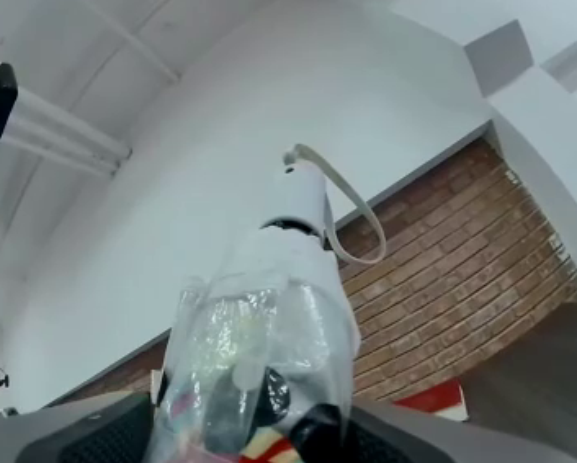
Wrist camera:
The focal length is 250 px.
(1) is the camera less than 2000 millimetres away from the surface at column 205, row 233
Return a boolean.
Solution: true
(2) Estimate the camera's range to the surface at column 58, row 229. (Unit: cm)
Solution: 185 centimetres
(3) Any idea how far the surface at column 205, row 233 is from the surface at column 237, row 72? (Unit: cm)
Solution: 108 centimetres
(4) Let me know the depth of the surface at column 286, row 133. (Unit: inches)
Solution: 47 inches
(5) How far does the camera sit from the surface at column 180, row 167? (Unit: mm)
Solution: 1392 millimetres
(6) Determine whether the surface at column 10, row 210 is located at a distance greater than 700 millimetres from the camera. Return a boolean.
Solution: true
